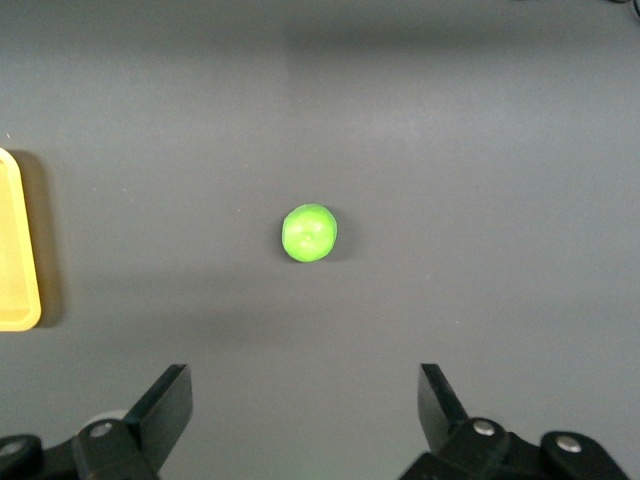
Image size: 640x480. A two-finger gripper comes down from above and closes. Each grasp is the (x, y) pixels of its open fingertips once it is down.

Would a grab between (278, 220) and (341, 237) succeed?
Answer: Yes

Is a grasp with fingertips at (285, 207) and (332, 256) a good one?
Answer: Yes

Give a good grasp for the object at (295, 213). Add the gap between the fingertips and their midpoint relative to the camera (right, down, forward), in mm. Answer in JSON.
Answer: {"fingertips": [[276, 226], [343, 237]], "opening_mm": 90, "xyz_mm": [-17, -13, 517]}

